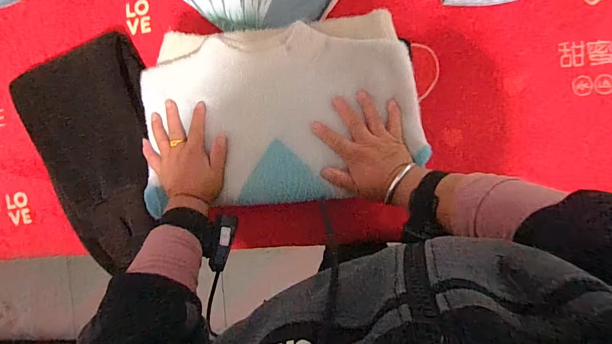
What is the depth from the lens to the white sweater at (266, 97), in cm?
52.2
